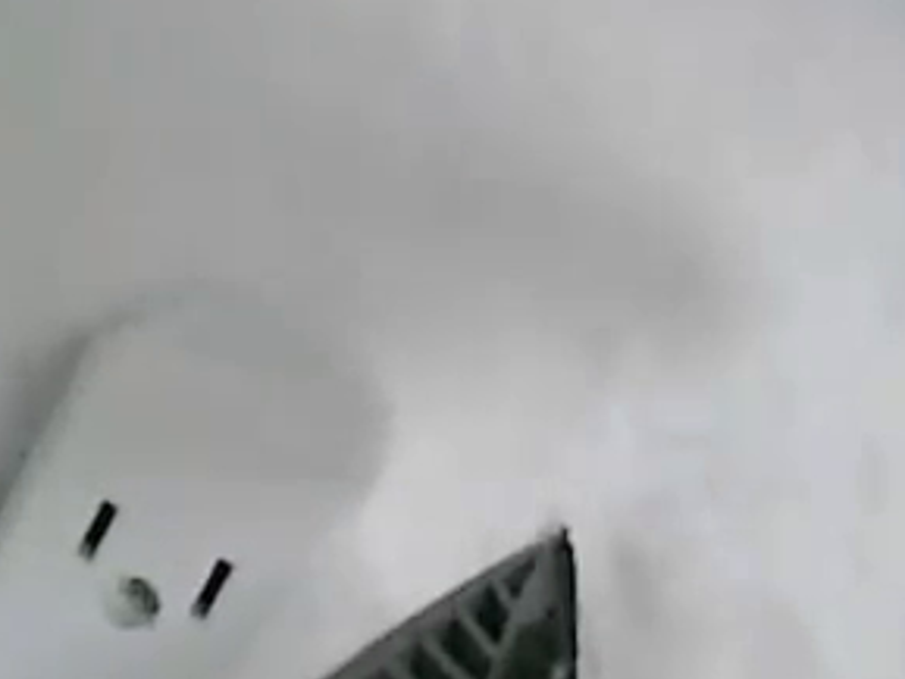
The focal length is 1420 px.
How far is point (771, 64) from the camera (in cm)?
13.8
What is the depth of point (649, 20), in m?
0.14
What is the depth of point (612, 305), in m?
0.14
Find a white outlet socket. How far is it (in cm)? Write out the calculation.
Pixel: (145, 546)
Endpoints: (3, 500), (258, 634)
Size in the image = sqrt((258 - 3)^2 + (634 - 500)^2) = 288 px
Actual size: about 2.7 cm
Distance from the camera = focal length * actual size / size in the image = 1420 * 2.7 / 288 = 13.3 cm
